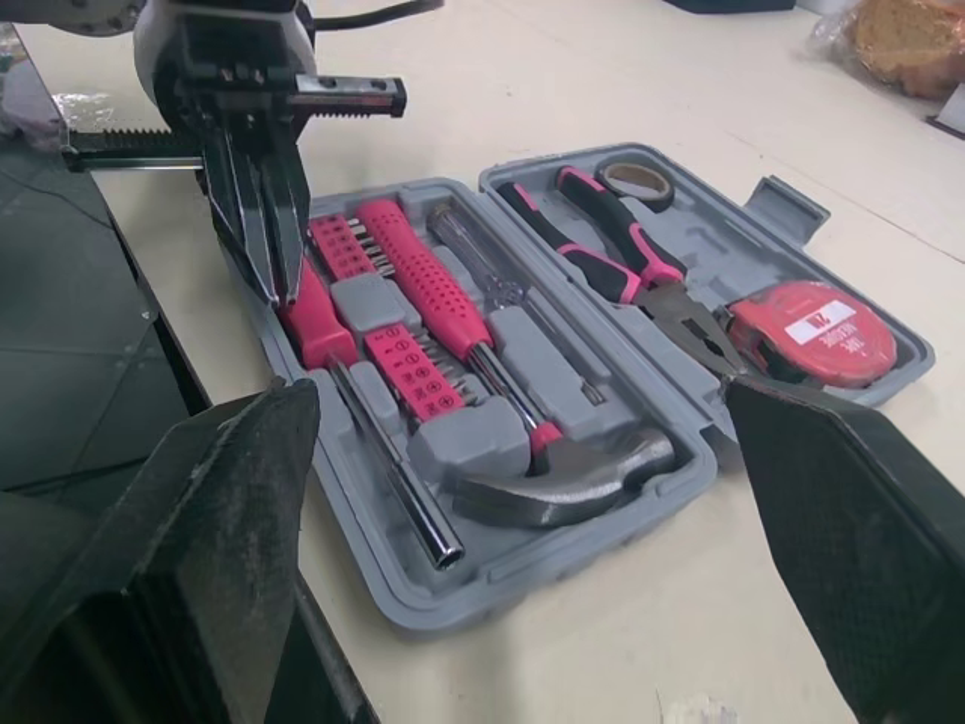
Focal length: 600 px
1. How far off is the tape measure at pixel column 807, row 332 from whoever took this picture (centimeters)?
Around 24.0 centimeters
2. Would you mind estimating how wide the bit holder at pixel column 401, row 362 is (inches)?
Around 0.7 inches
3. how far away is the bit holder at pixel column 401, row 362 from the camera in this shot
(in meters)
Around 0.218 meters
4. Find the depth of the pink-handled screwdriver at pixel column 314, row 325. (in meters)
Around 0.218 meters
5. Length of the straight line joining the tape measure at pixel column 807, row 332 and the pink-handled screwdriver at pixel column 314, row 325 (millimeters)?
Around 194 millimeters
